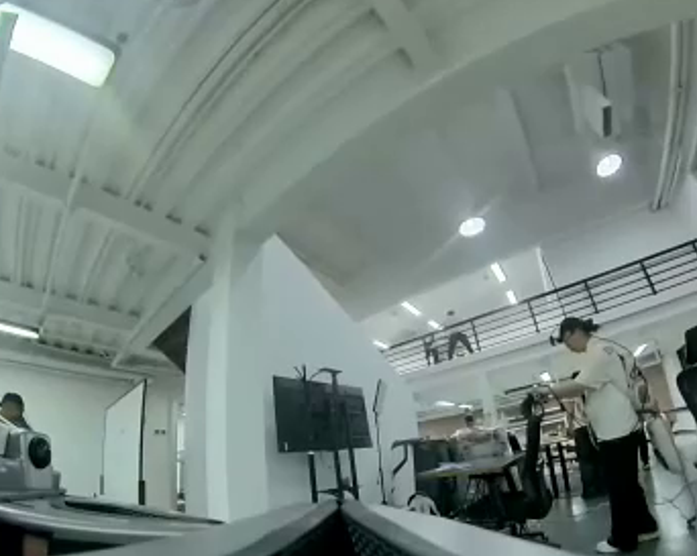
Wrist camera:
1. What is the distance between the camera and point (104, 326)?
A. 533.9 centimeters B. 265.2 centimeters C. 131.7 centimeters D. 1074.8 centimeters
B. 265.2 centimeters
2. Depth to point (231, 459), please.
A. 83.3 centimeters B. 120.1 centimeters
B. 120.1 centimeters
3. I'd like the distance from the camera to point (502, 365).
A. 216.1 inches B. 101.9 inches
A. 216.1 inches
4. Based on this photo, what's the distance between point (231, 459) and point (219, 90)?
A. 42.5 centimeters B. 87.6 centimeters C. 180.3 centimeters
C. 180.3 centimeters
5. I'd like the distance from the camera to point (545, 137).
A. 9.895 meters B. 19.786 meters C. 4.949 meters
C. 4.949 meters
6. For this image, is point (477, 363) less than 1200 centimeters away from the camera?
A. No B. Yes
B. Yes
